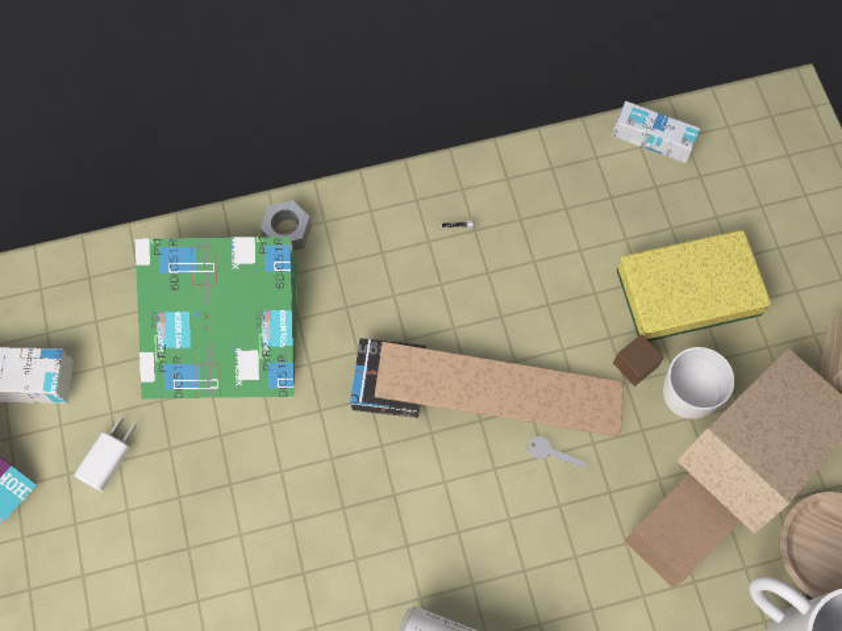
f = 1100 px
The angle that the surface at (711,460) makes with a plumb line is 24°.
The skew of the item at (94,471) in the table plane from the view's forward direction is 30°.
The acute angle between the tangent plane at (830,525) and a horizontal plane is 0°.
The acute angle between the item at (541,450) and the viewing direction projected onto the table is 75°.
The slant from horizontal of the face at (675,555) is 0°.
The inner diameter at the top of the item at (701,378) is 50 mm.
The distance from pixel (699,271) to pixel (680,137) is 132 mm.
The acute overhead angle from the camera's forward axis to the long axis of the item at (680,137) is 65°.
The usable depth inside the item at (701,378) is 34 mm.
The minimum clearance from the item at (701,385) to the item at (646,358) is 8 mm.
